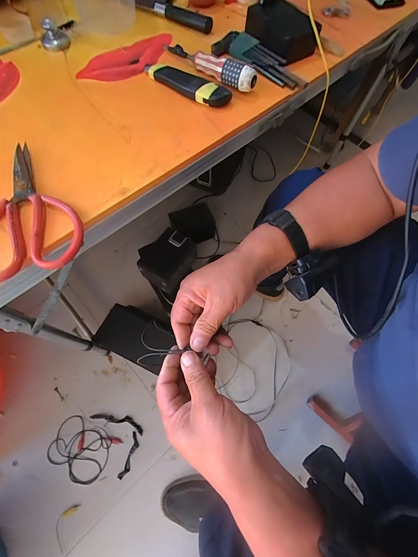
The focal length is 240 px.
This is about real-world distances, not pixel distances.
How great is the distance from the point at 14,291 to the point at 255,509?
324 mm

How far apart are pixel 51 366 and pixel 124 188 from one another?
0.665 metres

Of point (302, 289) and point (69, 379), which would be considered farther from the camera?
point (69, 379)

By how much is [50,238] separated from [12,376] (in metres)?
0.669

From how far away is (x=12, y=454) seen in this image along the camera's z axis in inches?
24.59

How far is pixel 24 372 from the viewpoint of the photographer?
698 mm

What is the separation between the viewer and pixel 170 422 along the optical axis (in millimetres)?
229

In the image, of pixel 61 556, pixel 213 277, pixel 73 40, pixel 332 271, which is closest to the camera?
pixel 213 277

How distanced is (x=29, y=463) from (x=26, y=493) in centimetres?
6.3

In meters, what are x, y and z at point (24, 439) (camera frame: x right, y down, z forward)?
(-0.494, 0.432, 0.636)

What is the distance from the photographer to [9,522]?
0.575m

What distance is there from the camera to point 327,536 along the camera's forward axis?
182 mm

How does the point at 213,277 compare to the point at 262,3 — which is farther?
the point at 262,3

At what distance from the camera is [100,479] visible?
24.07 inches

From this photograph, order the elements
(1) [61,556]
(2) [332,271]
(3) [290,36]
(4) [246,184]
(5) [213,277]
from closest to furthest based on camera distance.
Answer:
(5) [213,277], (2) [332,271], (3) [290,36], (1) [61,556], (4) [246,184]

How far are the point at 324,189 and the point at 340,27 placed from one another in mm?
427

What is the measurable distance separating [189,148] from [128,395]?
669 mm

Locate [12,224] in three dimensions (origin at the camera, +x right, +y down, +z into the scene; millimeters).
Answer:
(-216, -60, 261)

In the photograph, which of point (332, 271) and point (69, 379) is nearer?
point (332, 271)

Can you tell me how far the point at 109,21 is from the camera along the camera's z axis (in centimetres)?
46.0

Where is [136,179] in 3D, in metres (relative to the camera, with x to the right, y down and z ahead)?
(-0.093, -0.127, 0.304)

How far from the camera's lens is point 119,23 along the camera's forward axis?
0.476 meters

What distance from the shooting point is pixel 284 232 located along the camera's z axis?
0.909 feet
